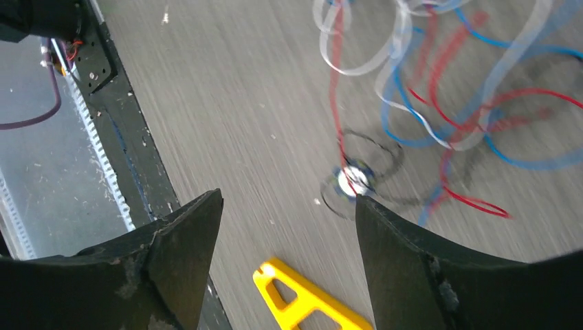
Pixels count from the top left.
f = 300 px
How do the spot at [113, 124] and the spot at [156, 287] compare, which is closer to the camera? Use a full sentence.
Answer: Comparing the spot at [113, 124] with the spot at [156, 287], the nearer to the camera is the spot at [156, 287].
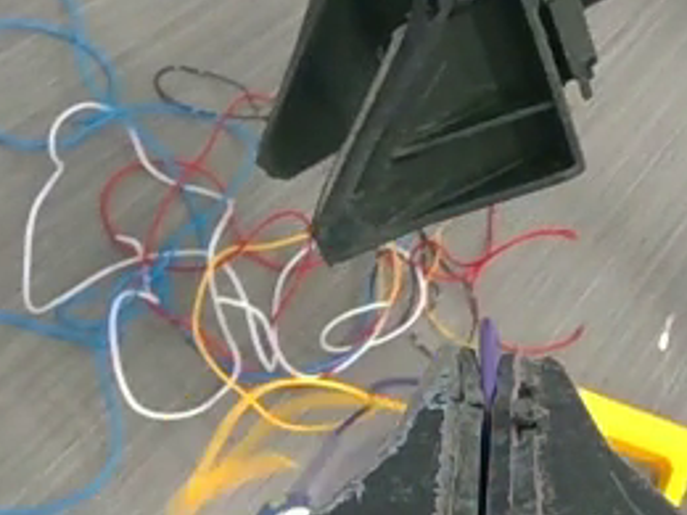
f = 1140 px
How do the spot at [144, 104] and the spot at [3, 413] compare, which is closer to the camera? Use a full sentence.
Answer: Comparing the spot at [144, 104] with the spot at [3, 413], the nearer to the camera is the spot at [3, 413].
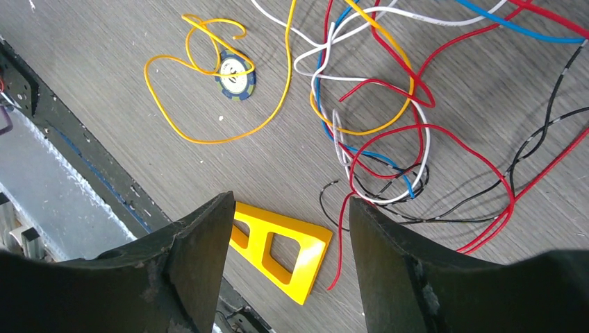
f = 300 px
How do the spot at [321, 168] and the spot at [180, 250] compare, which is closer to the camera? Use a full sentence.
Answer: Comparing the spot at [321, 168] with the spot at [180, 250], the nearer to the camera is the spot at [180, 250].
